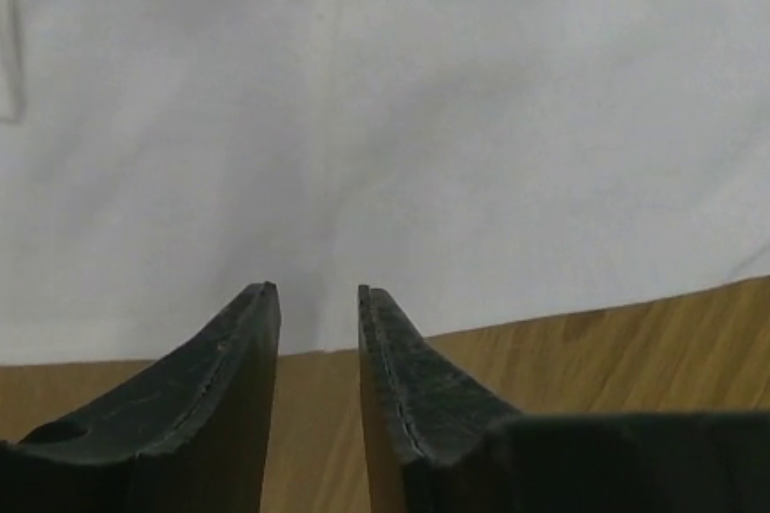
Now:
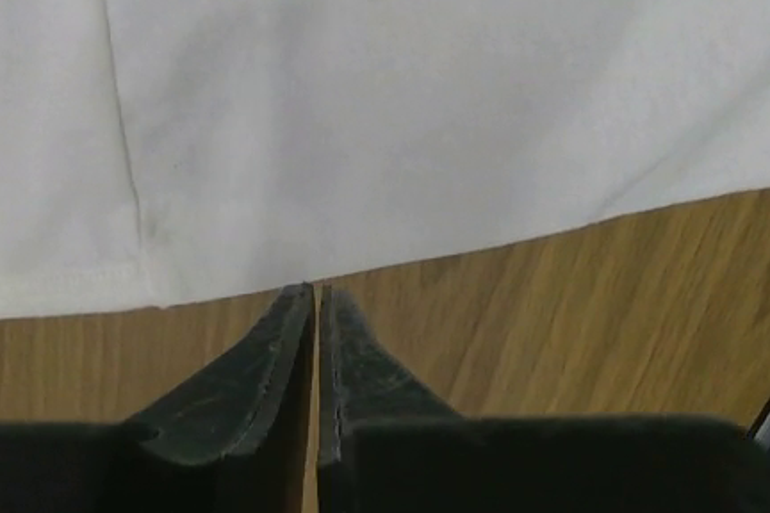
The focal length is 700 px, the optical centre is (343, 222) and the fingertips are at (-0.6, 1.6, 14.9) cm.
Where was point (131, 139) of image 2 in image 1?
[330, 186]
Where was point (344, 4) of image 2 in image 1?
[544, 74]
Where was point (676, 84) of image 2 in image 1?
out of view
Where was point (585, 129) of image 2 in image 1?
[731, 200]
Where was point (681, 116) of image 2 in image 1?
out of view
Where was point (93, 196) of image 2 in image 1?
[283, 240]
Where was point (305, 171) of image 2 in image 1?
[482, 225]
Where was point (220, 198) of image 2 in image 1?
[401, 246]
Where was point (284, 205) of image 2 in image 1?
[456, 256]
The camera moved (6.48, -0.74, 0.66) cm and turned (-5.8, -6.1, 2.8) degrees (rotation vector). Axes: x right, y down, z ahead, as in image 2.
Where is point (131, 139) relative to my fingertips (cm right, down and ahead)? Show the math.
Same point in image 1: (330, 186)
Lens distortion: small
Corrected for the turn = (330, 186) rotated by (5.8, 6.1, -2.8) degrees = (401, 113)
Parallax in x = 401 - 131 = 270 px
Pixels from centre = 401 - 343 = 58 px
Depth = (focal length * move right - pixels from centre * move ahead) / parallax = (700 * 6.48 - 58 * 0.66) / 270 = (4536 - 38.28) / 270 = 4497.72 / 270 = 16.7 cm
Right of the camera = (x - centre x) * depth / focal length = (131 - 343) * 16.7 / 700 = -5.1 cm
Down from the camera = (y - centre y) * depth / focal length = (139 - 222) * 16.7 / 700 = -2.0 cm
From the fingertips = (right, down, depth) - fingertips = (-5.1, -2.0, 16.7) - (-0.6, 1.6, 14.9) = (-4.5, -3.6, 1.8) cm
Between the fingers? no
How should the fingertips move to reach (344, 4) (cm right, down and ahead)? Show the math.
Same point in image 1: (544, 74)
Lens distortion: small
Corrected for the turn = (544, 74) rotated by (5.8, 6.1, -2.8) degrees = (625, -21)
Parallax in x = 625 - 344 = 281 px
Pixels from centre = 625 - 343 = 282 px
Depth = (focal length * move right - pixels from centre * move ahead) / parallax = (700 * 6.48 - 282 * 0.66) / 281 = (4536 - 186.12) / 281 = 4349.88 / 281 = 15.5 cm
Right of the camera = (x - centre x) * depth / focal length = (344 - 343) * 15.5 / 700 = 0.0 cm
Down from the camera = (y - centre y) * depth / focal length = (4 - 222) * 15.5 / 700 = -4.8 cm
From the fingertips = (right, down, depth) - fingertips = (0.0, -4.8, 15.5) - (-0.6, 1.6, 14.9) = (0.6, -6.4, 0.6) cm
Between the fingers? no
